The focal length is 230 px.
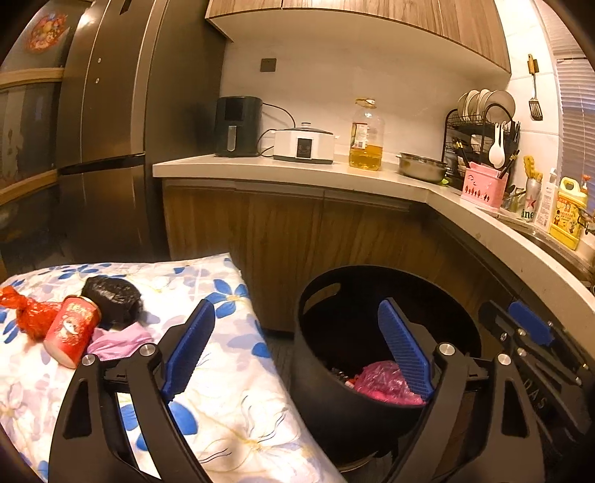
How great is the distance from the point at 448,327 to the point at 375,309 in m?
0.121

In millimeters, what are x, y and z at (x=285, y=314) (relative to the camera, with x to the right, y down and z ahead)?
(-42, 294, 923)

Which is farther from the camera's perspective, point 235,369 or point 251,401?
point 235,369

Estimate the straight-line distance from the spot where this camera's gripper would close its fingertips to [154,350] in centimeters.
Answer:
8.3

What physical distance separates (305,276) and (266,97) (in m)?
0.959

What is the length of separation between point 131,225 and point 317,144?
79.1cm

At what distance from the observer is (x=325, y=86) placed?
1008mm

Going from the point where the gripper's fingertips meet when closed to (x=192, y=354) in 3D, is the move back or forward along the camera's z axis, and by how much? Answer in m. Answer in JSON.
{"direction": "back", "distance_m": 0.051}

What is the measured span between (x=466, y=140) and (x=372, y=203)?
86.1cm

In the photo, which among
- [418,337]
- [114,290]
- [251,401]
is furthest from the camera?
[114,290]

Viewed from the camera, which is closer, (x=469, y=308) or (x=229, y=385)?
(x=229, y=385)

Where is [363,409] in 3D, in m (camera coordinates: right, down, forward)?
(0.052, 0.128, 0.137)

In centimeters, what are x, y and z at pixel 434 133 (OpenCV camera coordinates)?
(78.2, -62.1, 101.9)

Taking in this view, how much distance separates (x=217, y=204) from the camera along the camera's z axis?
2.492ft

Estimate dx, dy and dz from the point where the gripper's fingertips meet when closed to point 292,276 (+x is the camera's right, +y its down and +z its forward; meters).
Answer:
(-0.012, 0.089, 0.709)

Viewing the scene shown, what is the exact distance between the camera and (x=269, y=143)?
1.119m

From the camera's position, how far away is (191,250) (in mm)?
850

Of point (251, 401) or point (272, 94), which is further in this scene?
point (272, 94)

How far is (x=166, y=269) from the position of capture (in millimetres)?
426

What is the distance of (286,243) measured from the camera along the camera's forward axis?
0.788 metres

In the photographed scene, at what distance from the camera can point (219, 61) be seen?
92.5 centimetres

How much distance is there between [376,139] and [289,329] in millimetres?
935

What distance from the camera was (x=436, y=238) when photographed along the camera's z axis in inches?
23.75

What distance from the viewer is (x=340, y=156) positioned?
1124mm

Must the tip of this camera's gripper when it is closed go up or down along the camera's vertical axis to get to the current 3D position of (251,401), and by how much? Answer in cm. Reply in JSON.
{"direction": "down", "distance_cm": 12.9}

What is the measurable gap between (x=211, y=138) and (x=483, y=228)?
126.4cm

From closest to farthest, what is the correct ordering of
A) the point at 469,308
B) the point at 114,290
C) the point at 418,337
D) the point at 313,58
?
the point at 418,337 → the point at 114,290 → the point at 469,308 → the point at 313,58
